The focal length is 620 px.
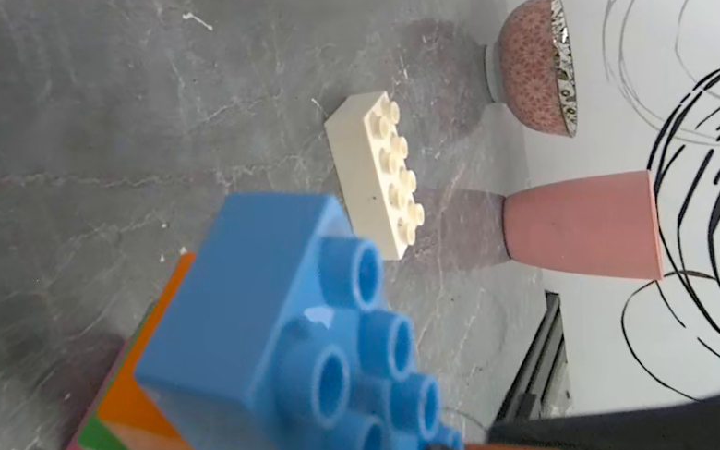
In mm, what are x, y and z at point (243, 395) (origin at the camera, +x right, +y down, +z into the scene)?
(-14, 17, 72)

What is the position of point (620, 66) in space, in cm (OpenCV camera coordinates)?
(26.0, -15.9, 68.8)

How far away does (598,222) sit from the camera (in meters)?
0.53

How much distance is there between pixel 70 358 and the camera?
140 millimetres

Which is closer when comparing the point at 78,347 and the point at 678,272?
the point at 78,347

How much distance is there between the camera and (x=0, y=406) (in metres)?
0.12

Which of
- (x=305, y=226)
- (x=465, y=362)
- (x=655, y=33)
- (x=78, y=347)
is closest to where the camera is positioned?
(x=305, y=226)

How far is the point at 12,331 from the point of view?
12.6 centimetres

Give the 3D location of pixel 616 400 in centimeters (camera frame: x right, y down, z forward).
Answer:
(25.6, 16.3, 75.9)

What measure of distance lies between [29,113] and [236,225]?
0.247ft

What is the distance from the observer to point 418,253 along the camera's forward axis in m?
0.36

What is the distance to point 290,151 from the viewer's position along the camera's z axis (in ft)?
0.79

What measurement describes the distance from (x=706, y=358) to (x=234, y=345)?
0.73 metres

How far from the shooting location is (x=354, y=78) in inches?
11.74

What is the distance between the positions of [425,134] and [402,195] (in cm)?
11.9

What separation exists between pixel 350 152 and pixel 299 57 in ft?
0.15

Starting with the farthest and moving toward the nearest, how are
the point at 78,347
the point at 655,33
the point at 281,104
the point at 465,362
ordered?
the point at 655,33, the point at 465,362, the point at 281,104, the point at 78,347

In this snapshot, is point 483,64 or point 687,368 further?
point 687,368

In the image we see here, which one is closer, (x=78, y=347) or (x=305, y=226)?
(x=305, y=226)

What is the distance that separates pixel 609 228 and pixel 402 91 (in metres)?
0.24

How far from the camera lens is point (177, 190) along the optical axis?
0.18 m

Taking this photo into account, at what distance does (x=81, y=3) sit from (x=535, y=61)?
0.42 meters

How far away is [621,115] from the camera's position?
697 millimetres
